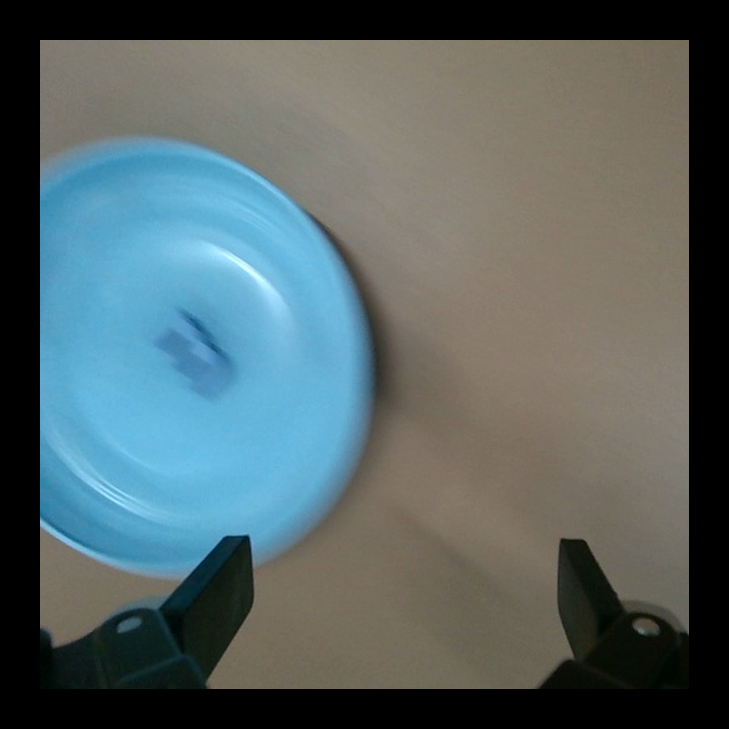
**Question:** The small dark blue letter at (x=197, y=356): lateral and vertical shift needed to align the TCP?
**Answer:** left: 10.7 cm, up: 6.1 cm

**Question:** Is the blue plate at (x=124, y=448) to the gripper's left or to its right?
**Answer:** left

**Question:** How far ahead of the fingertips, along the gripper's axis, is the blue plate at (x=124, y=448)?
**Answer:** 10.2 cm

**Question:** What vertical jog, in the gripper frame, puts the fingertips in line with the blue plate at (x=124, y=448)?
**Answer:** up: 1.4 cm

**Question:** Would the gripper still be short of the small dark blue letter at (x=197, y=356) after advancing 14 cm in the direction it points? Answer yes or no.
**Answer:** no

